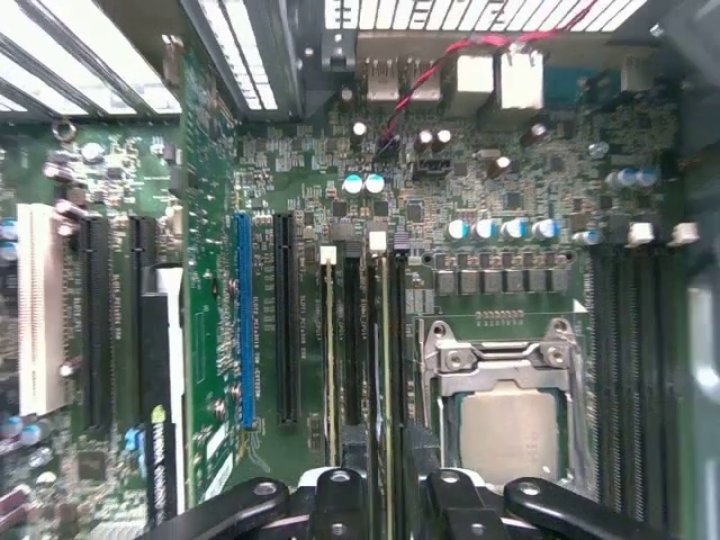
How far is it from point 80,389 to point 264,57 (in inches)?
6.19

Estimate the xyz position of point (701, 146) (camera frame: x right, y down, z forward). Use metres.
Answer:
(0.152, -0.058, 0.196)

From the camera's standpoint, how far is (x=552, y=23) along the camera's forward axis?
163 mm

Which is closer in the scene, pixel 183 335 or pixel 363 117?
pixel 183 335

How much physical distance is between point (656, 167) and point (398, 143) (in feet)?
0.41

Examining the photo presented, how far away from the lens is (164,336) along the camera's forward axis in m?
0.13

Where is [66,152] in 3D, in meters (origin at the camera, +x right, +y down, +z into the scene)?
(-0.128, -0.055, 0.194)

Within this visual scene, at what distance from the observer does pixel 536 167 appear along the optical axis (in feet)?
0.67

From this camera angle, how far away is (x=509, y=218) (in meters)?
0.20

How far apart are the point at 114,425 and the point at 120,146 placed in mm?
123

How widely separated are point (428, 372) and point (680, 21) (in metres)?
0.16

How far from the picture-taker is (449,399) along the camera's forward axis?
197mm

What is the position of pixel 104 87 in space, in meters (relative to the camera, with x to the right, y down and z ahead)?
(-0.096, -0.071, 0.166)

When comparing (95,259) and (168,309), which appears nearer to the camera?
(168,309)

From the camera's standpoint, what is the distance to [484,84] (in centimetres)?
17.6

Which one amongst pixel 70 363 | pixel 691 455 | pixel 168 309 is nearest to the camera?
pixel 168 309

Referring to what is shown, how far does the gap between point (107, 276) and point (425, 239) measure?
14.0 cm

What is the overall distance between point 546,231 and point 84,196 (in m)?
0.20

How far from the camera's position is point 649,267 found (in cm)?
20.5

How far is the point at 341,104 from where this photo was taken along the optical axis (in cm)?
19.5

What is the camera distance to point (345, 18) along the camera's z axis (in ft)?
0.52

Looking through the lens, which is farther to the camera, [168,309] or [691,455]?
[691,455]

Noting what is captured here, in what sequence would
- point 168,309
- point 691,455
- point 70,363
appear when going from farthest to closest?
point 691,455
point 70,363
point 168,309
